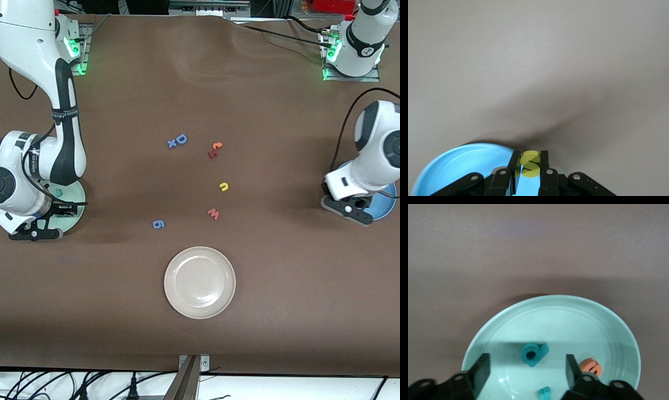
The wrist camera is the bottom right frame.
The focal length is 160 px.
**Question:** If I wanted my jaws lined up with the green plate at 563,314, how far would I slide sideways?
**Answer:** Maybe 1.4 inches to the right.

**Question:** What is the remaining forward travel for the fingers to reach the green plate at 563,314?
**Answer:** Approx. 0.5 inches.

